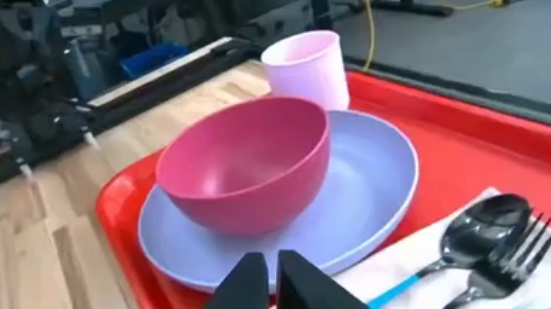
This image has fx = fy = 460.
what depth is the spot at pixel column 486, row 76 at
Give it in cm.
The camera is 240.3 cm from the spot at pixel column 486, row 76.

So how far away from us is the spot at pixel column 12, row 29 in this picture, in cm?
Around 48.6 cm.

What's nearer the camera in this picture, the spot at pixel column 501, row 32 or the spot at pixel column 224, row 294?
The nearer one is the spot at pixel column 224, row 294.

